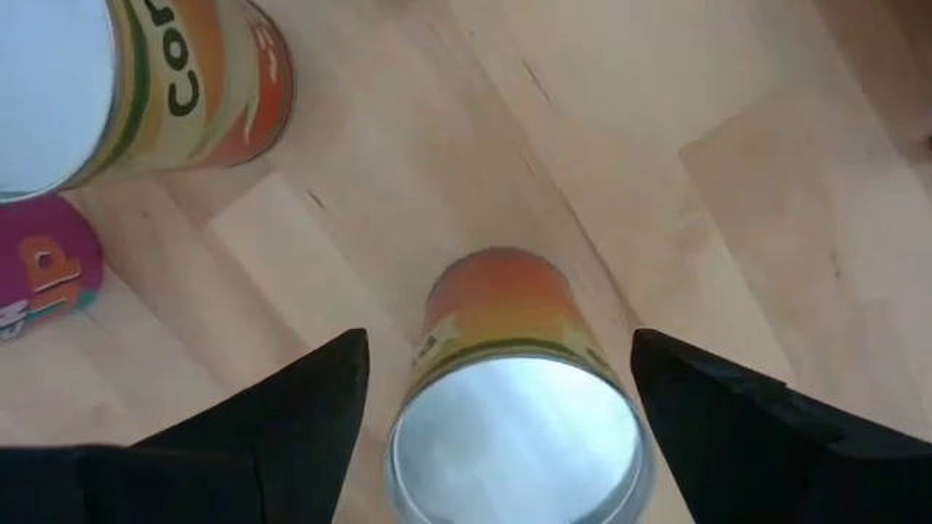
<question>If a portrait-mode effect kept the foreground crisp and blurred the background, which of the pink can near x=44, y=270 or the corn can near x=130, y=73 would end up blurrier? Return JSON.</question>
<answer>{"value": "the pink can"}</answer>
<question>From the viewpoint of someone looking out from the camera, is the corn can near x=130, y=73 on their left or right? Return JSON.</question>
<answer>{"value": "left"}</answer>
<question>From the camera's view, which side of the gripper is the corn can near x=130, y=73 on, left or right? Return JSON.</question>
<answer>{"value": "left"}</answer>
